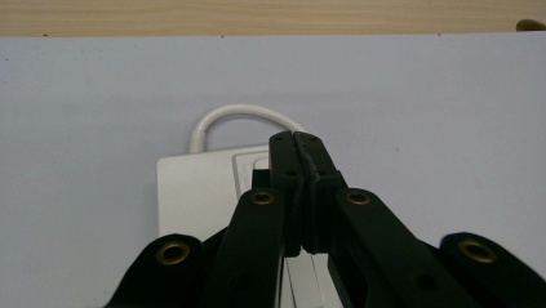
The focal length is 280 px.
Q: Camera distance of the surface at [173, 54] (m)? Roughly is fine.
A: I'd estimate 0.21 m.
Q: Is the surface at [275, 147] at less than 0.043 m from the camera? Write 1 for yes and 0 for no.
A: 0
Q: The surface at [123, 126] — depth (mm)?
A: The surface at [123, 126] sits about 188 mm away.
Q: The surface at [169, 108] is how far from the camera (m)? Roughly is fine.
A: Looks like 0.20 m.
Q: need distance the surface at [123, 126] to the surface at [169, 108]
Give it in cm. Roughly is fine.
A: I get 3 cm.
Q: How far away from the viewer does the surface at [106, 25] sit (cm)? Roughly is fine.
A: Roughly 24 cm from the viewpoint.
